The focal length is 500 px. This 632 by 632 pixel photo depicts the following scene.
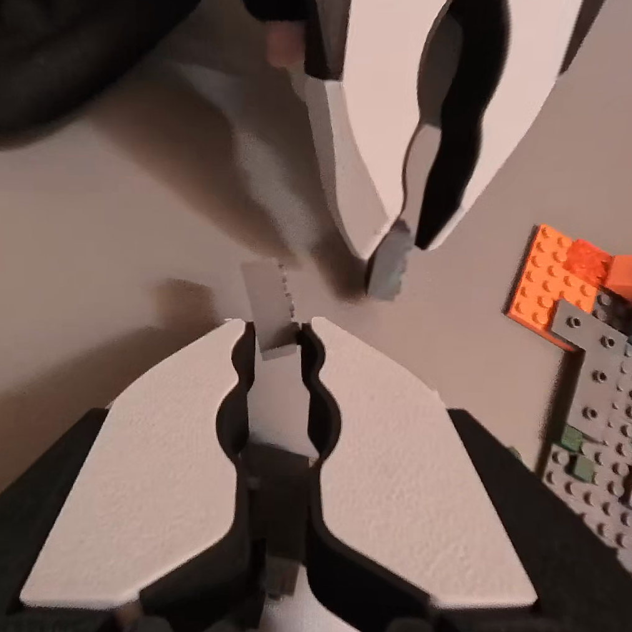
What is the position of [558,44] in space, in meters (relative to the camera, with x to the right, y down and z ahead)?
(0.062, -0.069, 0.144)

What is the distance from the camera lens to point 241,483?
0.252ft

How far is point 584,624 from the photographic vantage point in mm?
60

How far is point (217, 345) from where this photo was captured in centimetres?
11.1

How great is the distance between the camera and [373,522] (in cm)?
7.2

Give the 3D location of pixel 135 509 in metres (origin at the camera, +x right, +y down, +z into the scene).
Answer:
(-0.027, 0.029, 0.071)

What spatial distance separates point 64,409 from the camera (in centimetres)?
14.7

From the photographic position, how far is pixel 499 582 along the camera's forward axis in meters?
0.064

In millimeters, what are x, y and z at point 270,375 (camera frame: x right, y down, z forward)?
(-17, 22, 170)

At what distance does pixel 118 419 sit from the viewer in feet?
0.289

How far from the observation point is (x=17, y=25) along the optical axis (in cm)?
16.7

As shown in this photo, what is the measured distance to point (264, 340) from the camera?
0.127 meters
